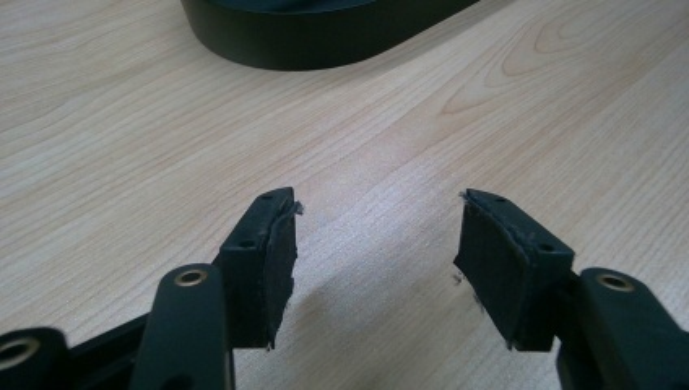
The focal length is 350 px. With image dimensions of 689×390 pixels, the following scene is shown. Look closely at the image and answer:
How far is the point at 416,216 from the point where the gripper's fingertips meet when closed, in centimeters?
2.7

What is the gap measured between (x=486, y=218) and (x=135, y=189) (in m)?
0.134

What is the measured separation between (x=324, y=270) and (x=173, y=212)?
2.55 inches

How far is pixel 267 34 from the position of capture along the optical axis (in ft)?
0.559

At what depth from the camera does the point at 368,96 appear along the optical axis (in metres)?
0.173

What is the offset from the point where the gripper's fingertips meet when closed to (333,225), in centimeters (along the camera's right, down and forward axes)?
(-1.4, 0.4, 1.9)

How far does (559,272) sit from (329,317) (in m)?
0.069

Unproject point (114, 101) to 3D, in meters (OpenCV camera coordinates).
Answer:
(-0.115, -0.047, 0.175)

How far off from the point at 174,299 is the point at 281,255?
2.8 centimetres

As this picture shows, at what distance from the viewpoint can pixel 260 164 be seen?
5.90 inches

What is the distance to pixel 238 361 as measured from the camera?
105 mm

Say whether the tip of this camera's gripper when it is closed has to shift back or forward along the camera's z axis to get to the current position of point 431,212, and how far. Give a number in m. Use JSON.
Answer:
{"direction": "forward", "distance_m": 0.021}

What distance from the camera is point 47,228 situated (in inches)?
5.27

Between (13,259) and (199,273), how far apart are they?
109mm

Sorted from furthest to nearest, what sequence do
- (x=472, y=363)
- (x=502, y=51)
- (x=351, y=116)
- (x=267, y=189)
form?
(x=502, y=51), (x=351, y=116), (x=267, y=189), (x=472, y=363)

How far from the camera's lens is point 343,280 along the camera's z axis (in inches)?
4.71

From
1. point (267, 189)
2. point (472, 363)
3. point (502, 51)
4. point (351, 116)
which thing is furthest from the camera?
point (502, 51)

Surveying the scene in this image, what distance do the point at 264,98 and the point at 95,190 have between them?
84 millimetres

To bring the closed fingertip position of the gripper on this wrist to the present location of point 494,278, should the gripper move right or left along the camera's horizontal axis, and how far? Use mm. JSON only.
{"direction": "right", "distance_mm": 25}

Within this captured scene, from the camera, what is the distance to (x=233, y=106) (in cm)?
17.2

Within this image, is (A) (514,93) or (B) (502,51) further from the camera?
(B) (502,51)

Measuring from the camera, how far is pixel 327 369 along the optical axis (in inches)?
4.09

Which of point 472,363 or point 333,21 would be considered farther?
point 333,21

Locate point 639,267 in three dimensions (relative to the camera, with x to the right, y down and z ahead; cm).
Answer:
(10.1, 2.5, 12.0)

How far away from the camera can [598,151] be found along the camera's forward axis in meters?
0.149

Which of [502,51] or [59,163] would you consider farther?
[502,51]

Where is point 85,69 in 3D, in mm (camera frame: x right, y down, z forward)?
(-142, -69, 191)
